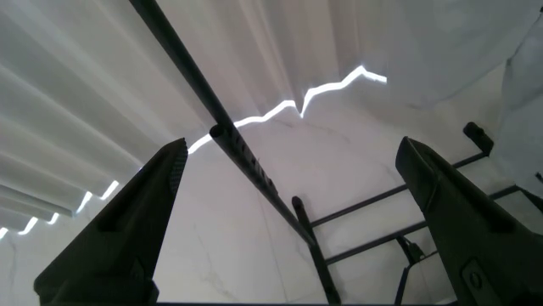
**Question:** Need depth of pixel column 295, row 286 from the camera. [cm] Roughly is fine.
**Answer:** Approximately 94 centimetres

**Question:** What's the z-distance of pixel column 17, row 240 from the camera? [cm] Roughly is fine.
**Answer:** Approximately 144 centimetres

**Question:** How far is pixel column 444, row 107 from where the picture was taken? [cm] Roughly is fine.
**Answer:** Approximately 112 centimetres

**Question:** Guess how far pixel column 133, row 139 is from the lens. [cm] Roughly is fine.
**Answer:** Approximately 123 centimetres

**Question:** what is distance of pixel column 295, row 32 to the camera
[cm] Roughly is fine.
**Answer:** Approximately 107 centimetres

**Question:** What's the camera depth reading for pixel column 218, row 274? [cm] Roughly is fine.
**Answer:** Approximately 105 centimetres

